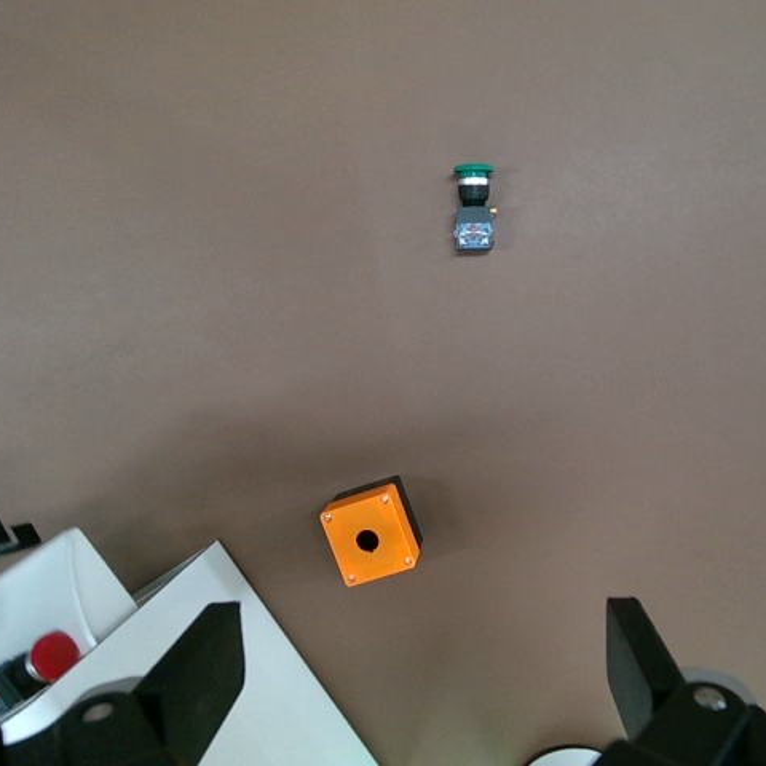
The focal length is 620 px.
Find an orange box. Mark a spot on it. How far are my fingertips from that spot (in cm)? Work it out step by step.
Where the fingertips would meet: pixel (425, 610), depth ~ 16.4 cm
Orange box: pixel (369, 522), depth ~ 59.1 cm
Ahead = object depth - fingertip depth = 59.1 - 16.4 = 42.7 cm
Right of the fingertips ~ -8.2 cm
Down from the fingertips ~ 7.2 cm
Distance = sqrt(ahead**2 + right**2 + down**2) = sqrt(42.7**2 + (-8.2)**2 + 7.2**2) = 44.1 cm
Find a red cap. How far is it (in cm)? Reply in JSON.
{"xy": [56, 653], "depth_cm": 44.6}
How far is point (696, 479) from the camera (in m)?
0.627
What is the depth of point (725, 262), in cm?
59.4
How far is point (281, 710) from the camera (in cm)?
59.6
